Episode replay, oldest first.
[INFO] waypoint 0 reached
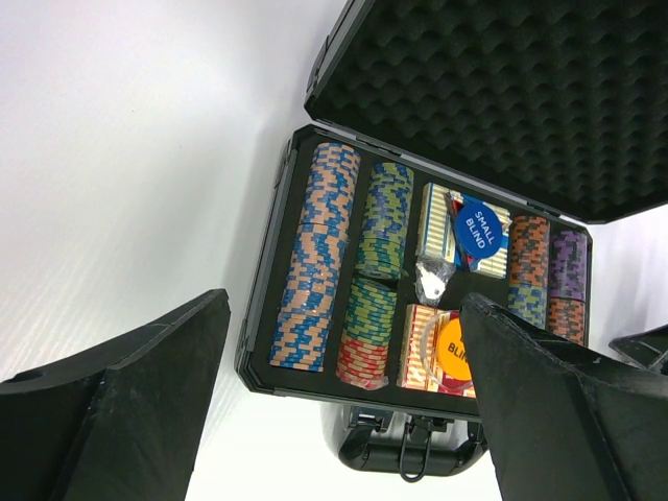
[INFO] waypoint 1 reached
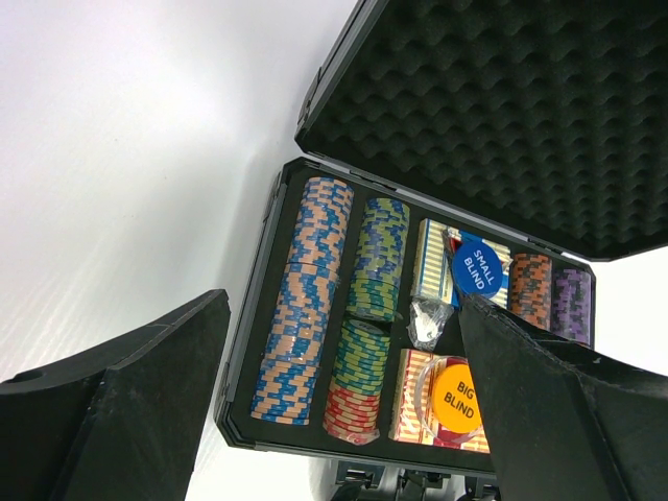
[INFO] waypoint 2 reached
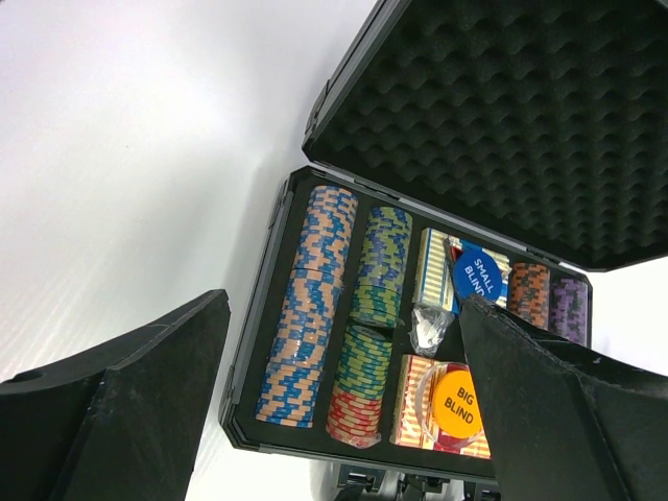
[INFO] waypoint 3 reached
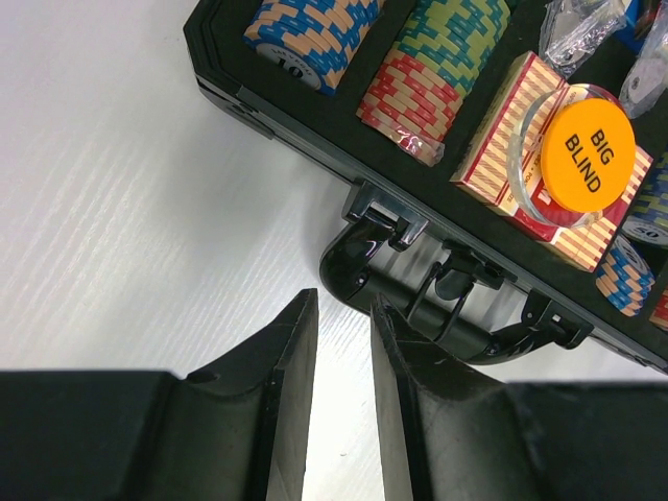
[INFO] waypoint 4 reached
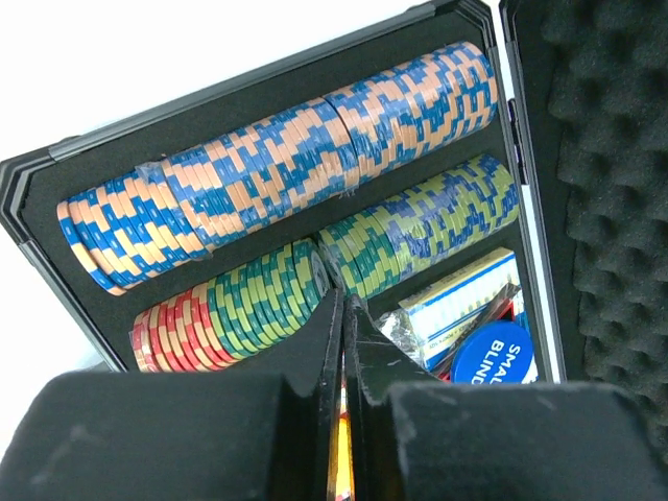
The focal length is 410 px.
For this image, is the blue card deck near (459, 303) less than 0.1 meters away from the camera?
No
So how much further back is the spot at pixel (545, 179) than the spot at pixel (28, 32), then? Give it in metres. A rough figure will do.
0.06
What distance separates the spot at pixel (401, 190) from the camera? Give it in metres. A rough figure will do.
0.19
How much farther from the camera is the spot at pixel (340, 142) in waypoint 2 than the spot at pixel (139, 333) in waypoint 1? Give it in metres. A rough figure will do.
0.21
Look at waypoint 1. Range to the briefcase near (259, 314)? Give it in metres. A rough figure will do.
0.28
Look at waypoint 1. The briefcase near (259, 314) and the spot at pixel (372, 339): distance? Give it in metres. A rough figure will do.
0.08
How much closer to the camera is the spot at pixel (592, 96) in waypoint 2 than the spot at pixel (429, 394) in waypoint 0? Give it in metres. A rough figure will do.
0.08
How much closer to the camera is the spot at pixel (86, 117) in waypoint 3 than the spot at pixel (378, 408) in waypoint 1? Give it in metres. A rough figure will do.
0.10
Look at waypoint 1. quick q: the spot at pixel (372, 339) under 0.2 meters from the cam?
No
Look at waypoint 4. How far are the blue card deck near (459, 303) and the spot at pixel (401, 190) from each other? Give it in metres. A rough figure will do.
0.07
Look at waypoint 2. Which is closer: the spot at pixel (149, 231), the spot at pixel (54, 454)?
spot at pixel (54, 454)
